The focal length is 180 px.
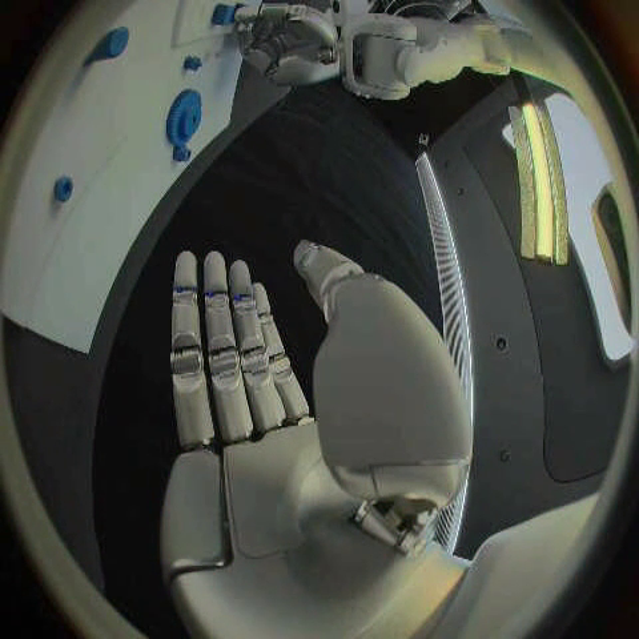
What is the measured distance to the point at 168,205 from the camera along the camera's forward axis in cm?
20.5

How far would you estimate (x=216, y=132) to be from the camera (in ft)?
0.77

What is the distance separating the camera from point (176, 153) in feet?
0.52
